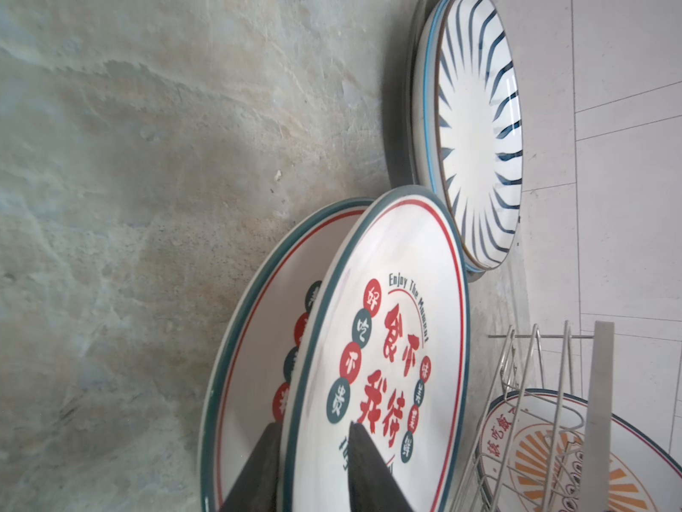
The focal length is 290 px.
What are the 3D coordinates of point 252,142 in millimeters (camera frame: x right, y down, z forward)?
(-40, -46, 124)

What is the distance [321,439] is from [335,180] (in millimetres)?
122

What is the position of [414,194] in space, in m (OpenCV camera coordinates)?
(0.036, -0.029, 0.151)

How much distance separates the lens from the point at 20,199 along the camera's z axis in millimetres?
70

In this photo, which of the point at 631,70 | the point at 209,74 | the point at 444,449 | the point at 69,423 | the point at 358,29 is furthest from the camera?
the point at 631,70

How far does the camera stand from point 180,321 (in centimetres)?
9.9

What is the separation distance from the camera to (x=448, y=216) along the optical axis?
0.180 m

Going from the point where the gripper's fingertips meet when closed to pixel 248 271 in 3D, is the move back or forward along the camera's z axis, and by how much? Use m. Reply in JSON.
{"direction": "forward", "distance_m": 0.028}

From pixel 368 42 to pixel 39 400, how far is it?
225 millimetres

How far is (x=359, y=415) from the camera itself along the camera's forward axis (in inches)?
6.08

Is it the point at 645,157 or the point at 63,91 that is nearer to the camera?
the point at 63,91

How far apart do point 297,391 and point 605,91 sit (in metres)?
0.583

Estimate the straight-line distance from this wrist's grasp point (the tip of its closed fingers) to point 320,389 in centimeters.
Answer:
2.8

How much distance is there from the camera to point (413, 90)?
0.604 ft

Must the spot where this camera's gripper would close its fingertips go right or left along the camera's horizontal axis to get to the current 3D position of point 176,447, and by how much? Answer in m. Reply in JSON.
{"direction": "left", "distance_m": 0.052}

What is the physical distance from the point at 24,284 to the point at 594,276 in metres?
0.705

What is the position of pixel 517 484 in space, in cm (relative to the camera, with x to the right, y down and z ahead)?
(16.7, 20.4, 27.8)

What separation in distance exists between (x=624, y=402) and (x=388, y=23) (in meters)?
0.766

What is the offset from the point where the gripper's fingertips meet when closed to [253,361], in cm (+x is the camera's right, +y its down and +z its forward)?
(-2.9, -1.3, 2.4)

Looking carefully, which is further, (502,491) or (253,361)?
(502,491)

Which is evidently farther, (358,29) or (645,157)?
(645,157)

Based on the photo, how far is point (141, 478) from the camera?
0.087 metres

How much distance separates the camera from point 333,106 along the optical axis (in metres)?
0.163

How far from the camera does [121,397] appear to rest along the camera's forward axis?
0.085m

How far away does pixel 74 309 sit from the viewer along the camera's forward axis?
7.7cm

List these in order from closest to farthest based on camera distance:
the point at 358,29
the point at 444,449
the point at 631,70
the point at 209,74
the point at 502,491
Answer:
the point at 209,74, the point at 358,29, the point at 444,449, the point at 502,491, the point at 631,70

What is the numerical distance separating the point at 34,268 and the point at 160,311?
0.114 feet
